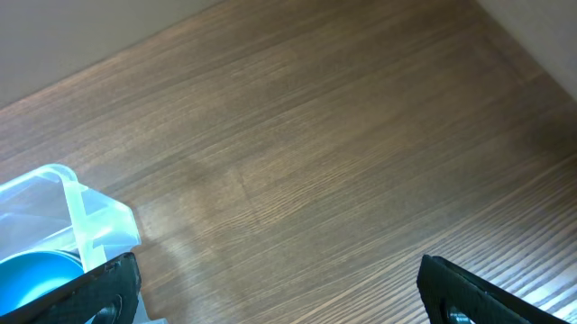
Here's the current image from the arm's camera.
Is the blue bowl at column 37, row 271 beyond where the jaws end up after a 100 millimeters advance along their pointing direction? Yes
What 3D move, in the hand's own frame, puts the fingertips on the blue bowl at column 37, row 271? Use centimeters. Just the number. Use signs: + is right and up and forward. (-30.6, -19.9, 19.2)
